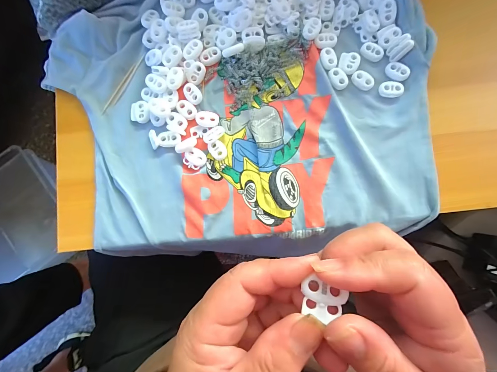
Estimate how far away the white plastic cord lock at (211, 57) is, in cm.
24.4
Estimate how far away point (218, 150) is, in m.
0.231
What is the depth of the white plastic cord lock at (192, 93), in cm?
24.0
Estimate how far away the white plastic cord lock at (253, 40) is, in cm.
24.2
